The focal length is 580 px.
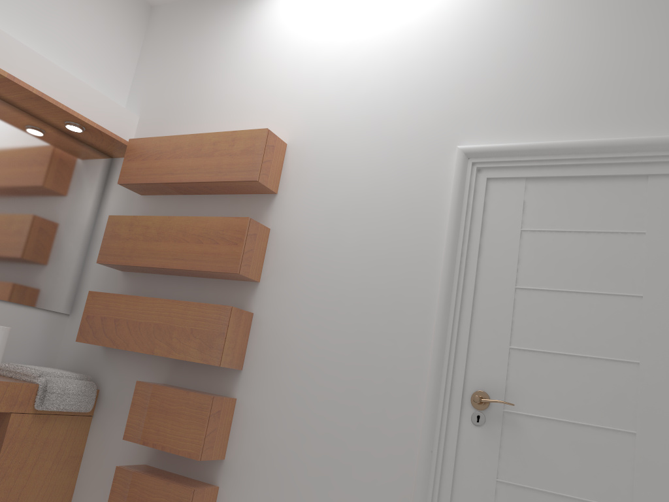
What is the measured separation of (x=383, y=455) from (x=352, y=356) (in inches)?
14.9

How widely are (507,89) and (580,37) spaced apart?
314mm

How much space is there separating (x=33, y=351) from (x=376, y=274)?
1802 mm

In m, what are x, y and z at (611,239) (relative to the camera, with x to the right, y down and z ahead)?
(0.92, -0.04, 1.92)

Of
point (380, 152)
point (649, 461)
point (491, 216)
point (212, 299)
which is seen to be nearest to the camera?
point (649, 461)

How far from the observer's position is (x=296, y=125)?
8.78 ft

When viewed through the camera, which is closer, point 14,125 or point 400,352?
point 400,352

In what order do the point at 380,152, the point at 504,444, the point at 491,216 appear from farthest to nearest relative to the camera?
the point at 380,152 → the point at 491,216 → the point at 504,444

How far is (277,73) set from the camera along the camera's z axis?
2.82 m

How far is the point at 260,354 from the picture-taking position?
2422 millimetres

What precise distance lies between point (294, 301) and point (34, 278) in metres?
1.38

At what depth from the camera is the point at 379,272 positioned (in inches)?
89.5

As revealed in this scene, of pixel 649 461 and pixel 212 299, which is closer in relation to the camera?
pixel 649 461

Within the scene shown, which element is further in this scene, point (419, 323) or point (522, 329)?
point (419, 323)

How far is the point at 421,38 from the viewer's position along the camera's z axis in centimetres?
249

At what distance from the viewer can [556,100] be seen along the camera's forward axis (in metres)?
2.14

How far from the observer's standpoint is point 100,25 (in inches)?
123

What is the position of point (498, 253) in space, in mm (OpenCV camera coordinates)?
(588, 11, 2072)

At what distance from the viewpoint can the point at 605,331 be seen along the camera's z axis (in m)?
1.85

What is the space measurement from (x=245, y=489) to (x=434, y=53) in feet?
6.35

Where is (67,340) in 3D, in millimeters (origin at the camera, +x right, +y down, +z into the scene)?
(-1376, 460, 2986)

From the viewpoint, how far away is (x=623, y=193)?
1.94 metres

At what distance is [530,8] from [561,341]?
4.31ft
